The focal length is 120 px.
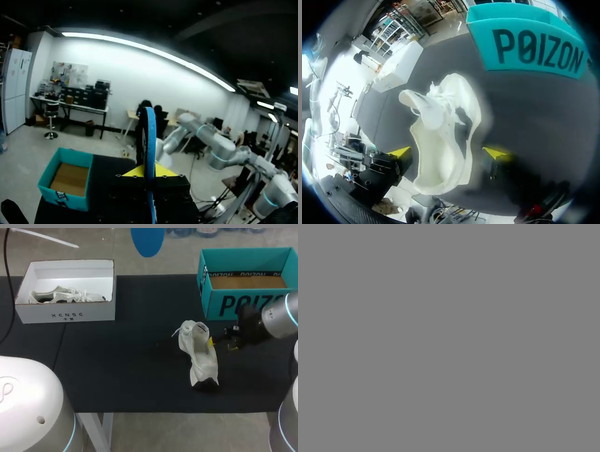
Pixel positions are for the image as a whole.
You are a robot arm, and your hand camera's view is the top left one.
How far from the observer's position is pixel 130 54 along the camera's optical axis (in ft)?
9.88

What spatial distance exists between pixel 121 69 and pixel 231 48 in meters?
3.12

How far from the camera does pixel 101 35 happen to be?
214.5 centimetres

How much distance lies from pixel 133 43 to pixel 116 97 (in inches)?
59.03

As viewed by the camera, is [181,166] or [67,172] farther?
[181,166]

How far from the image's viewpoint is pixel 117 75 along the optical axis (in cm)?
305.5

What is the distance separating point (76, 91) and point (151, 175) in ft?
9.74

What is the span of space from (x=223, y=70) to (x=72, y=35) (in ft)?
15.65

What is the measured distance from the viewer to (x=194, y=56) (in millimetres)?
3070

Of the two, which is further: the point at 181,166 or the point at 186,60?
the point at 186,60

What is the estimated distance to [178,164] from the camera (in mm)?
2563

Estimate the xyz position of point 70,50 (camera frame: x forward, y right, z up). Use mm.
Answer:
(2501, -2226, 1786)

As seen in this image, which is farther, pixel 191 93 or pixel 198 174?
pixel 191 93

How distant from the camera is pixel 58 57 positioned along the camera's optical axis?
242.7cm

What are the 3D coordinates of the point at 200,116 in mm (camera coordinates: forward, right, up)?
(3964, 1833, -135)

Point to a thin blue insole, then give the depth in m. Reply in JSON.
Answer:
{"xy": [149, 161], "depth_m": 0.091}

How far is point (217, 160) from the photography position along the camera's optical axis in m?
0.50

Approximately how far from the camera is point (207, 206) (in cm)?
95.8
